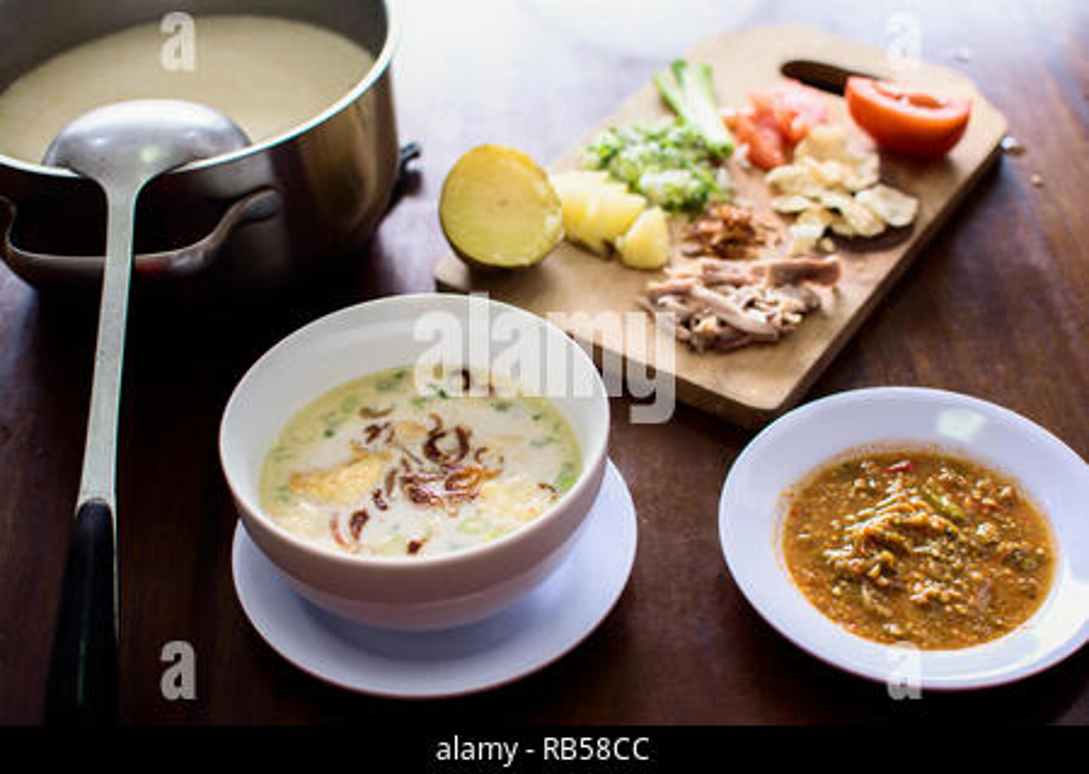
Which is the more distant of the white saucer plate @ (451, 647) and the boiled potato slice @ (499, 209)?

boiled potato slice

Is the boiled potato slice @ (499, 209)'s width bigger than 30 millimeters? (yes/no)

Yes

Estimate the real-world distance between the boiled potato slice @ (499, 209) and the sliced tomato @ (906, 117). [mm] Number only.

218

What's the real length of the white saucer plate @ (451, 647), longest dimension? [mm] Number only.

133

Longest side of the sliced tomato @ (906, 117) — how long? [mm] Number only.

60

